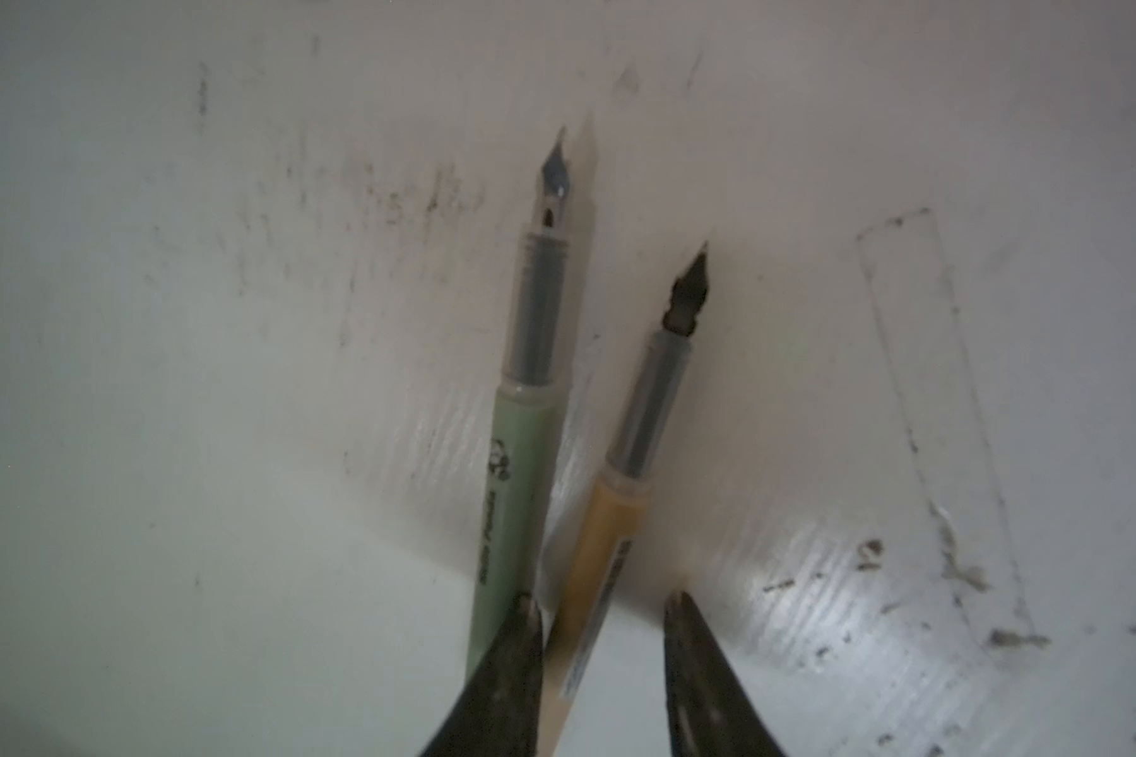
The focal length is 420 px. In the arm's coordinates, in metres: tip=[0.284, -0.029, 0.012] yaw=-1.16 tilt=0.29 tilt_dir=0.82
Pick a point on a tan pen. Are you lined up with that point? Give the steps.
Tan pen: pixel (615, 518)
Where the gripper would land: (604, 615)
Offset right in the picture ≈ 0.003 m
Offset up in the picture ≈ 0.024 m
Picture right, in the arm's axes = (cos(yaw), sin(yaw)) = (cos(-1.16), sin(-1.16)) = (0.399, -0.917)
Picture up, in the arm's axes = (-sin(yaw), cos(yaw)) = (0.917, 0.399)
Move = offset right · picture right + offset up · picture up = 0.003 · (0.399, -0.917) + 0.024 · (0.917, 0.399) = (0.023, 0.007) m
Target = tip + move = (0.284, -0.029) + (0.023, 0.007) = (0.307, -0.022) m
Distance to move = √(0.023² + 0.007²) = 0.024 m
Lined up (within 0.02 m)? 0.024 ≥ 0.02, so no
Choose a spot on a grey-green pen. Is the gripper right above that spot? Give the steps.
Grey-green pen: pixel (526, 419)
Where the gripper would land: (604, 615)
Offset right in the picture ≈ -0.015 m
Offset up in the picture ≈ 0.044 m
Picture right, in the arm's axes = (cos(yaw), sin(yaw)) = (cos(-1.16), sin(-1.16)) = (0.399, -0.917)
Picture up, in the arm's axes = (-sin(yaw), cos(yaw)) = (0.917, 0.399)
Move = offset right · picture right + offset up · picture up = -0.015 · (0.399, -0.917) + 0.044 · (0.917, 0.399) = (0.034, 0.031) m
Target = tip + move = (0.284, -0.029) + (0.034, 0.031) = (0.318, 0.002) m
Distance to move = √(0.034² + 0.031²) = 0.046 m
Lined up (within 0.02 m)? 0.046 ≥ 0.02, so no
